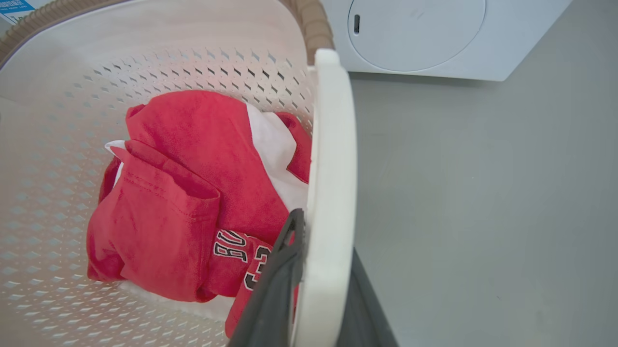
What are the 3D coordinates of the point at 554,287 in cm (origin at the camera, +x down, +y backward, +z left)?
(8.3, -19.6, -21.2)

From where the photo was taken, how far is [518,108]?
24.9 cm

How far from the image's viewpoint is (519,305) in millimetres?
199

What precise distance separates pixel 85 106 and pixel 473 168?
38.0cm

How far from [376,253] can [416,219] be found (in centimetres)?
5.3

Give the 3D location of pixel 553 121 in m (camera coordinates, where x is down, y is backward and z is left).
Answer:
(-0.074, -0.236, -0.252)

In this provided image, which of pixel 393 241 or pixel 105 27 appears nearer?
pixel 105 27

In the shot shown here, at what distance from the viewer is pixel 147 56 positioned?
7.35 inches

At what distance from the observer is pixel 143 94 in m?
0.216

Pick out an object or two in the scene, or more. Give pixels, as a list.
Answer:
- white washing machine (434, 38)

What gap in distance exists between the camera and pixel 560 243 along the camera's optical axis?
0.671 feet

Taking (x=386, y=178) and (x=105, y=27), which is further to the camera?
(x=386, y=178)

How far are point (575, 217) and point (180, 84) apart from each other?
0.372m

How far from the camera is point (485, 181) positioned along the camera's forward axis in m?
0.235

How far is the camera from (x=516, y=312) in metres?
0.198

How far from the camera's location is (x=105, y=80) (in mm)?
204

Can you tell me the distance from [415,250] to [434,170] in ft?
0.287
